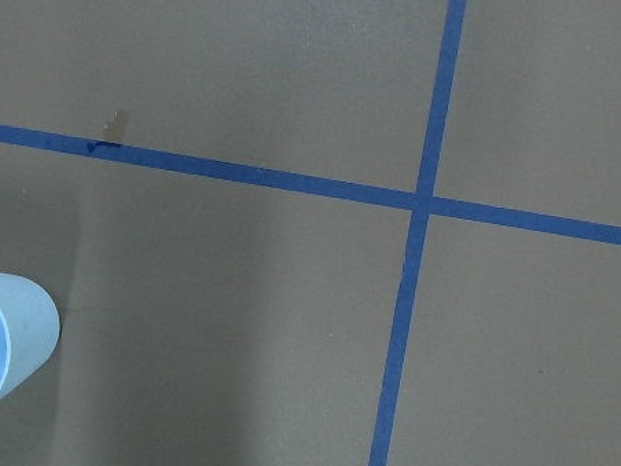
camera-to-spot at pixel <220, 308> distance - 36.3cm
lens-to-spot at pixel <584, 325> distance - 36.3cm
distance camera to the spot at pixel <117, 316> - 36.3cm
point-to-point distance the spot at pixel <33, 366>–the spot at pixel <177, 271> - 9.0cm
lens-to-spot at pixel <33, 366> distance - 32.6cm
camera range to the spot at pixel <177, 271> - 36.3cm
3D dist the spot at pixel <117, 316> to the spot at pixel <105, 101> - 12.4cm
